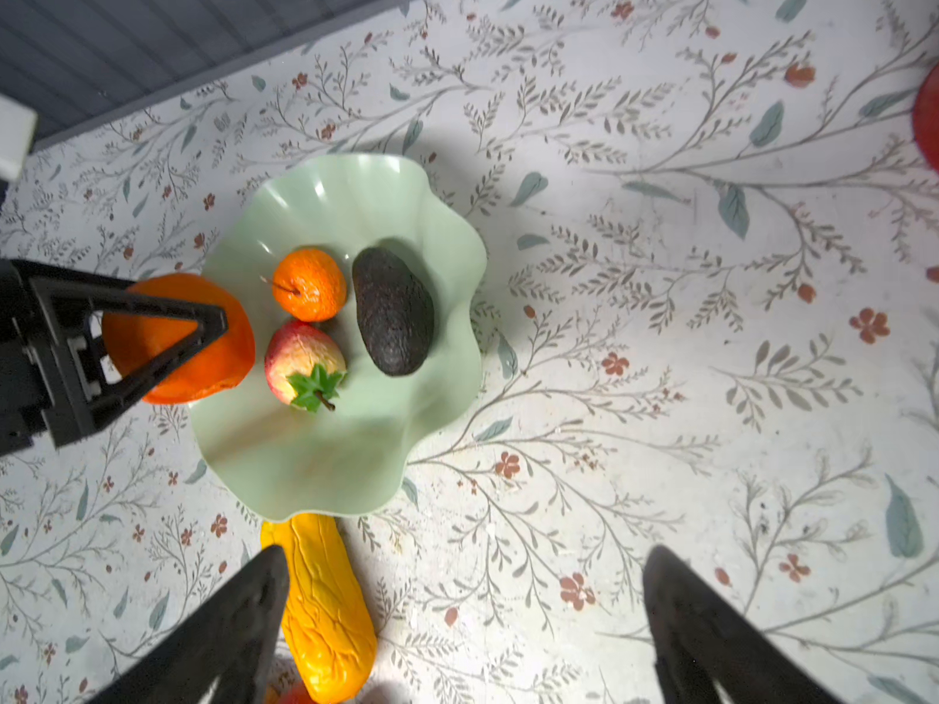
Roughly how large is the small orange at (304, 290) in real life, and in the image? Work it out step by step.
Physical size ≈ 4.8 cm
Edge pixels: (286, 310), (334, 261)
Size in the image = sqrt((334 - 286)^2 + (310 - 261)^2) = 69 px
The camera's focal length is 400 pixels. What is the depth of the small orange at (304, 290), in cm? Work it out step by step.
Distance from the camera = focal length * physical size / size in the image = 400 * 4.8 / 69 = 27.8 cm
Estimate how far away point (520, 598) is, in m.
0.236
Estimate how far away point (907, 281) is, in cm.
20.6
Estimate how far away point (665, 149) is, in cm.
26.1
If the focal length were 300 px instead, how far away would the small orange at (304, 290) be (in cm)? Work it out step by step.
Distance from the camera = focal length * physical size / size in the image = 300 * 4.8 / 69 = 20.9 cm
